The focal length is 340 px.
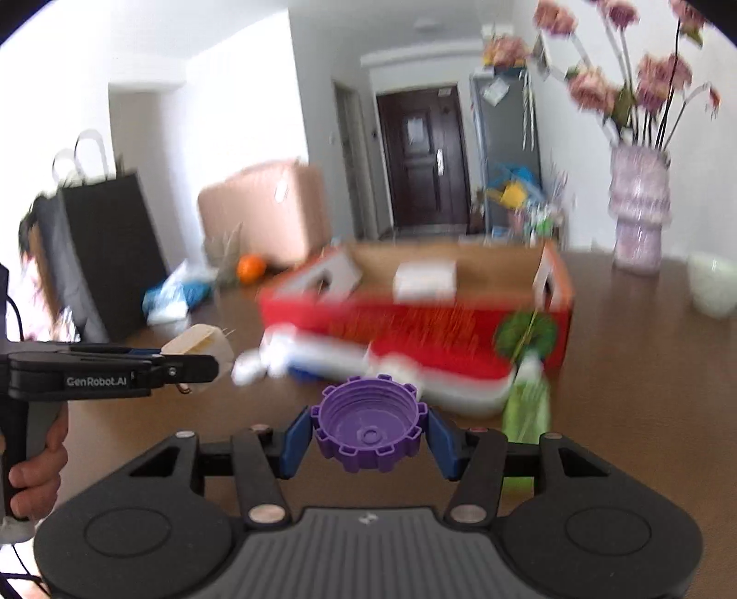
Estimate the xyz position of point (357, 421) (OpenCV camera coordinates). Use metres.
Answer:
(-0.005, 0.037, 0.142)

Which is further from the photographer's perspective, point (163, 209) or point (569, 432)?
point (163, 209)

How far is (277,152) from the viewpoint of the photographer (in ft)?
8.866

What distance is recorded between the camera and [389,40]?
3.084 m

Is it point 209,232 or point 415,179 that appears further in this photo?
point 415,179

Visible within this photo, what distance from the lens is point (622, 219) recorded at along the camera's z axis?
48.3 cm

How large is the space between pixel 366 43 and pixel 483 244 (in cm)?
436.4

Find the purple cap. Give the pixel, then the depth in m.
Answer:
[366, 426], 0.139 m

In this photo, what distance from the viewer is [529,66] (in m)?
1.983

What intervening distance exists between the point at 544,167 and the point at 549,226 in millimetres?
1030

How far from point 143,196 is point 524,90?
10.042 ft

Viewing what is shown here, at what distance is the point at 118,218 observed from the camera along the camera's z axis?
0.527 m

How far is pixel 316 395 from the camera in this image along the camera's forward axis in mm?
313

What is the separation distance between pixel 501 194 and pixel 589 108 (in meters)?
2.515

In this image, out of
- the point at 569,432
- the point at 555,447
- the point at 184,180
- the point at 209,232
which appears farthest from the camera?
the point at 184,180

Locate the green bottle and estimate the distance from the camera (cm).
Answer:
[527,401], 21.9 cm

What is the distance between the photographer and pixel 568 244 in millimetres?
1794

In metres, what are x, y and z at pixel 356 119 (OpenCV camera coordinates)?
(-0.170, -2.681, 3.711)

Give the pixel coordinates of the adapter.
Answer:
(202, 348)

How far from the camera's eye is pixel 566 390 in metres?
0.260
